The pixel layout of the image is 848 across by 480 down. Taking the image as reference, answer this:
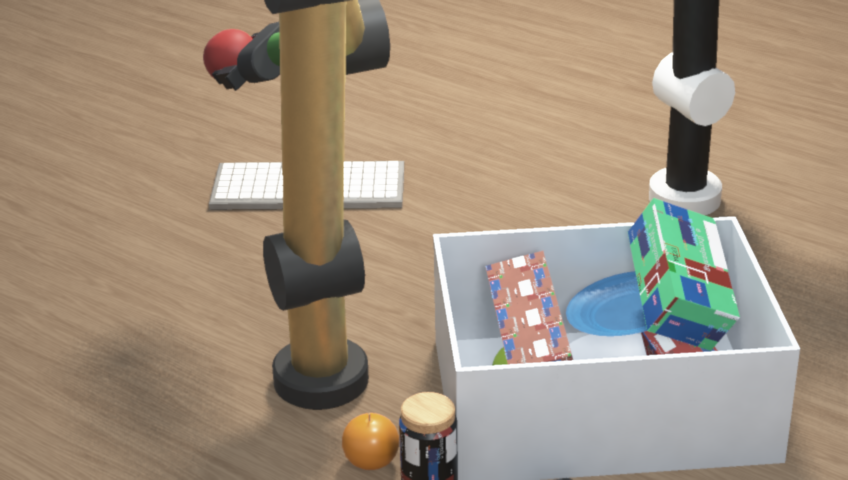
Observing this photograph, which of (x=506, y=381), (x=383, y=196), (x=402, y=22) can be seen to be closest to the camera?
(x=506, y=381)

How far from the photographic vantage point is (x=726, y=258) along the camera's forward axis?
210.0cm

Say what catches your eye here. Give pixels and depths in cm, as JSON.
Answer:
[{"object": "jar", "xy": [428, 438], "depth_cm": 179.5}]

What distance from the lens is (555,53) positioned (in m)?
2.912

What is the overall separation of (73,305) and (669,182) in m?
0.910

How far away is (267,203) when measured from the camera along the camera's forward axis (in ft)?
8.007

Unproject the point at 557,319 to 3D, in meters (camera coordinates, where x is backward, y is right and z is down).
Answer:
(-1.907, 0.162, 0.097)

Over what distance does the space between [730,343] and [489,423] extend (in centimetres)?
44.1

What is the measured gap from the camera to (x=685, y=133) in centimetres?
234.9

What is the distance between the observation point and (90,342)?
7.060 feet

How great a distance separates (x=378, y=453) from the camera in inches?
73.87

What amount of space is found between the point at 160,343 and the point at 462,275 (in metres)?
0.427

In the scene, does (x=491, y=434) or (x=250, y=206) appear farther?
(x=250, y=206)

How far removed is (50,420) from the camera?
200.7cm

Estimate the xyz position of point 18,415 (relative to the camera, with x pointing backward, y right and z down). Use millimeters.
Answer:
(-2017, -521, 225)

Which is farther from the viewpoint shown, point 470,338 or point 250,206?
point 250,206

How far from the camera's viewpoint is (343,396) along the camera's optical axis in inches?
79.13

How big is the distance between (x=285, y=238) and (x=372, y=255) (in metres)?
0.417
